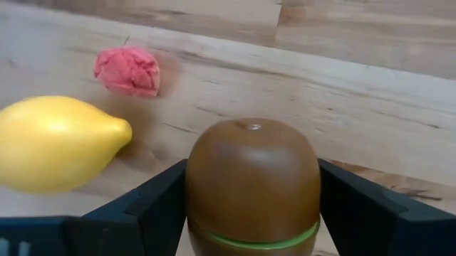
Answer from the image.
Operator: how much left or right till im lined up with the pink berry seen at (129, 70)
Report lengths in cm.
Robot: Best guess: 5.2 cm to the left.
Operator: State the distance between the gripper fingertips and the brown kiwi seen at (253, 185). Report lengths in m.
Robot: Looks like 0.040 m.
